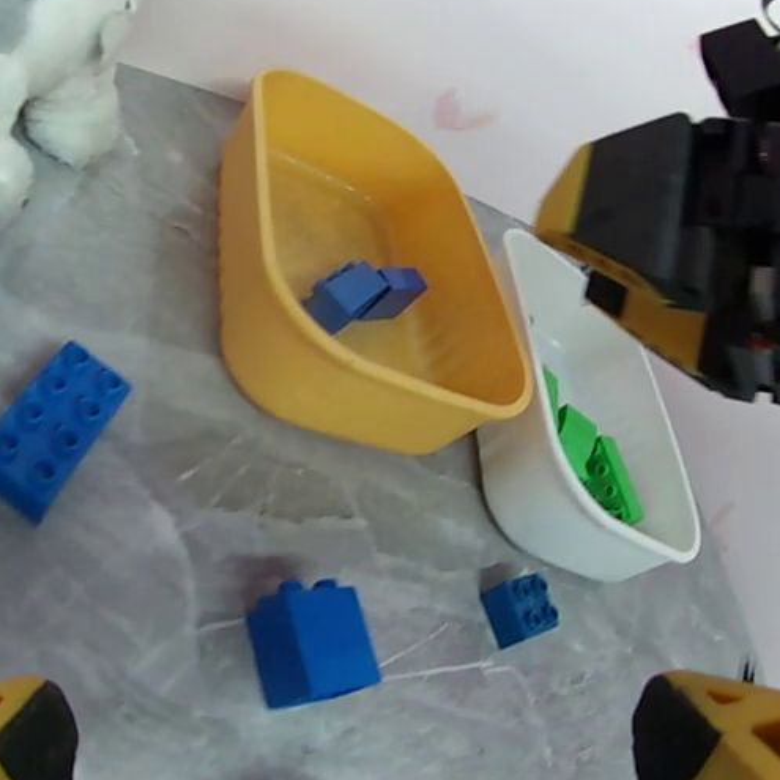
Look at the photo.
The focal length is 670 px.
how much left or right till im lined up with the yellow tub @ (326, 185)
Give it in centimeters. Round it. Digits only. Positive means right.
-2
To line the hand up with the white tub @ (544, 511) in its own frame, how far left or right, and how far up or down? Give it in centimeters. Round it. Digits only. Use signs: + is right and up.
[10, -12]
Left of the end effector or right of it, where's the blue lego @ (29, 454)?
left
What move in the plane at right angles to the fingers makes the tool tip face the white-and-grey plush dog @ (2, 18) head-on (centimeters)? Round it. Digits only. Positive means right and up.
[-14, 12]
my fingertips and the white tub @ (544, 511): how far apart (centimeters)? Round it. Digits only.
26
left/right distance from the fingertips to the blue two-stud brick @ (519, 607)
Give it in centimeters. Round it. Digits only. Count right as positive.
8
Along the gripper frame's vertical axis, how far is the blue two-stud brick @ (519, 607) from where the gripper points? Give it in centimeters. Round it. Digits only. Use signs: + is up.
-15
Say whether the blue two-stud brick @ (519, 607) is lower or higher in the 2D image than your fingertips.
higher
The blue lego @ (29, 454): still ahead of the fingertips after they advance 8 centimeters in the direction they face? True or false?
true
